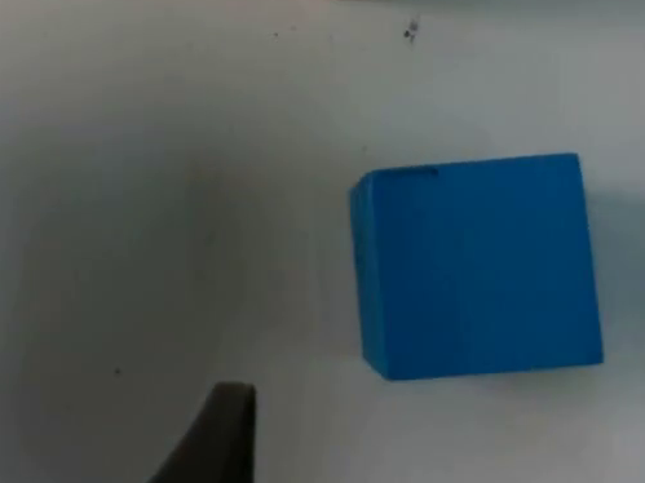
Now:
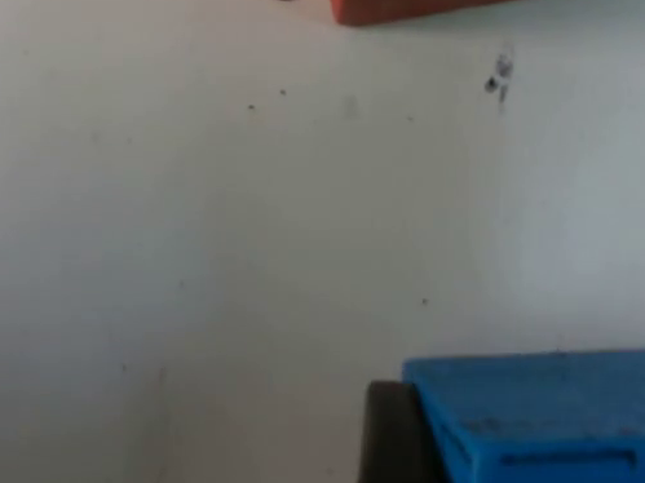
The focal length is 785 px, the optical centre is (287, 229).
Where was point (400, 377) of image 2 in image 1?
[347, 193]
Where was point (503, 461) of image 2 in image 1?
[388, 175]
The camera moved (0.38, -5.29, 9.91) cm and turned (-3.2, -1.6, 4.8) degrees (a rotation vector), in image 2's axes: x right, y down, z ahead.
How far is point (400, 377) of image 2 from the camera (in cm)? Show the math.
Match in image 1: (347, 193)
Lens distortion: small
Corrected for the turn = (347, 193) rotated by (3.2, 1.6, -4.8) degrees = (364, 143)
Parallax in y = 143 - 377 = -234 px
Pixels from centre = 143 - 229 = -86 px
Depth = (focal length × move down - pixels from centre × move ahead) / parallax = (785 × (-5.29) - (-86) × 9.91) / (-234) = (-4152.65 - (-852.26)) / (-234) = -3300.39 / (-234) = 14.1 cm
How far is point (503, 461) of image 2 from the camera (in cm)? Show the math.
Match in image 1: (388, 175)
Lens distortion: small
Corrected for the turn = (388, 175) rotated by (3.2, 1.6, -4.8) degrees = (404, 121)
Parallax in y = 121 - 461 = -340 px
Pixels from centre = 121 - 229 = -108 px
Depth = (focal length × move down - pixels from centre × move ahead) / parallax = (785 × (-5.29) - (-108) × 9.91) / (-340) = (-4152.65 - (-1070.28)) / (-340) = -3082.37 / (-340) = 9.1 cm
